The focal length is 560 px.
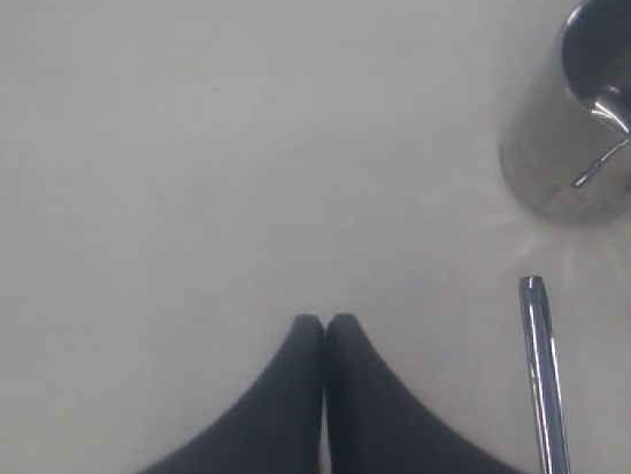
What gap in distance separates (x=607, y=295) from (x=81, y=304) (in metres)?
0.236

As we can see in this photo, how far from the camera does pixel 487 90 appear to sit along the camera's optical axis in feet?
0.937

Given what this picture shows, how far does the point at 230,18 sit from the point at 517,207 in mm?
186

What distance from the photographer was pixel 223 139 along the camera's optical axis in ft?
0.948

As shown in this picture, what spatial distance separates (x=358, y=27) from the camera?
12.06 inches

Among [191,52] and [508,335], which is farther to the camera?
[191,52]

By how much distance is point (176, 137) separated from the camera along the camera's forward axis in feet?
0.956

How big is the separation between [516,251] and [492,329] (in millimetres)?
38

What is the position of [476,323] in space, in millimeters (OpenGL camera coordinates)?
(71, -38, -250)

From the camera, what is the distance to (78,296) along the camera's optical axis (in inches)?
10.45

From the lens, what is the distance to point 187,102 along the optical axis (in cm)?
29.8

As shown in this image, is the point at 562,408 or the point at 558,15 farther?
the point at 558,15

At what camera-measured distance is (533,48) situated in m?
0.290

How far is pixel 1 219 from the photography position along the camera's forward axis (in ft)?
0.922

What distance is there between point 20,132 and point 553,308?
27.6cm

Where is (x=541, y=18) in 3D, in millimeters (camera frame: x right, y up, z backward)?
(119, 115, -294)

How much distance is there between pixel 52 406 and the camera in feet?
0.818

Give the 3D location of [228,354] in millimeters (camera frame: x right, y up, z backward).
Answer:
(-38, -52, -252)

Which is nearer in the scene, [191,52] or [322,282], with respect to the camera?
[322,282]

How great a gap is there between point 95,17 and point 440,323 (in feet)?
0.826

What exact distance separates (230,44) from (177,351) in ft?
0.545
